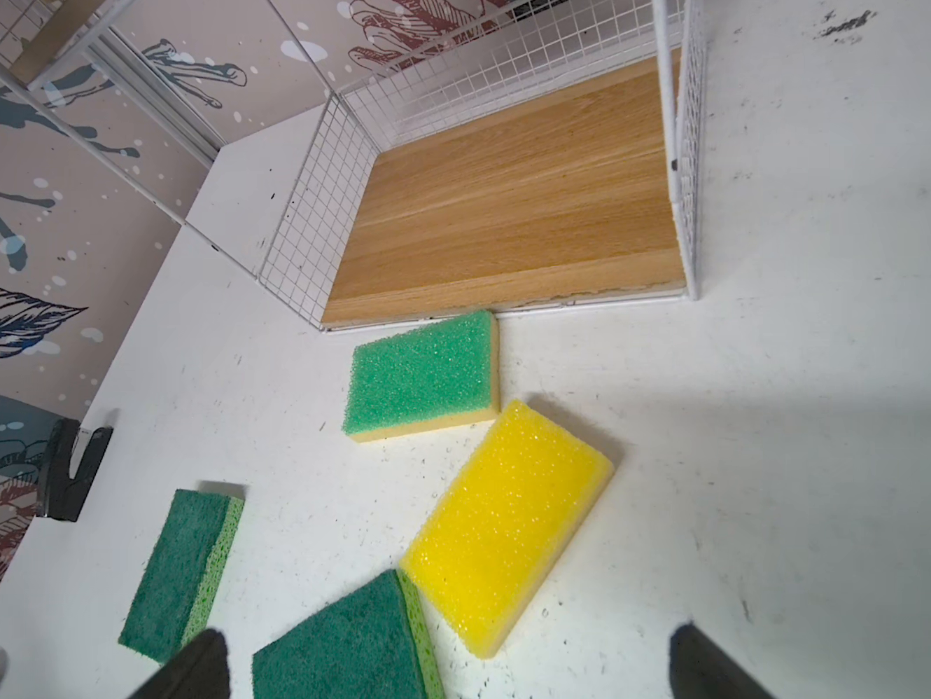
Prompt: If the dark green sponge seen at x=176, y=592 tows the yellow sponge seen at x=521, y=496 behind it, which way is the pair heading in the image, left or right?
Response: left

Prompt: Someone faces the lens and wants the dark green sponge seen at x=176, y=592. Starting from the yellow sponge seen at x=521, y=496, which way should they reach, their right or left?
Response: right

